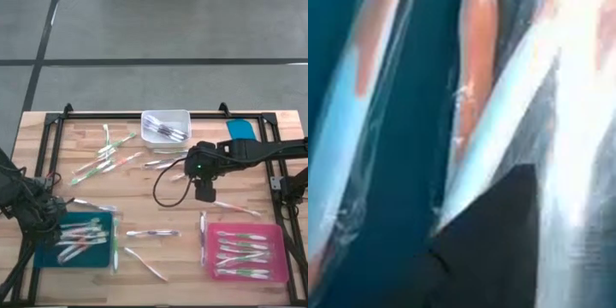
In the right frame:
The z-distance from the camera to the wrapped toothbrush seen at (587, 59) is 16.6 cm.
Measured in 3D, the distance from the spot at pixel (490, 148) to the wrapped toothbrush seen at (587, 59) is 3.6 cm.
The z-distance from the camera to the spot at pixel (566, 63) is 16.5 cm.
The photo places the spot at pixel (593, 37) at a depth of 16.6 cm.
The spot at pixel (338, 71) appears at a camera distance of 17.2 cm.
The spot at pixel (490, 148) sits 17.1 cm from the camera.
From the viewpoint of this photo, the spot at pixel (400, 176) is 18.7 cm away.
